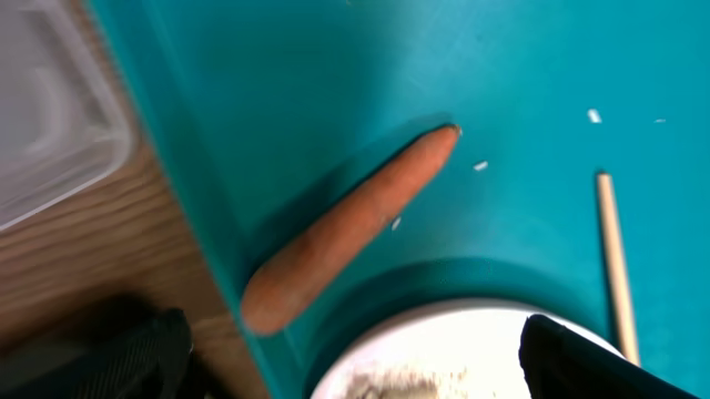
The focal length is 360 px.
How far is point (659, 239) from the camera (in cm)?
17.3
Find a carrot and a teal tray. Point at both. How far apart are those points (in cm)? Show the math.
Carrot: at (290, 280), depth ≈ 15.9 cm
Teal tray: at (286, 89), depth ≈ 15.3 cm
Gap across the image ≈ 8.3 cm
Depth gap = 15.9 − 15.3 = 0.6 cm
Straight-line distance = √(gap across the image² + depth gap²) = √(8.3² + 0.6²) = 8.3 cm
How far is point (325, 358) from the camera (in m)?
0.208
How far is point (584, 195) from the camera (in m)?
0.166
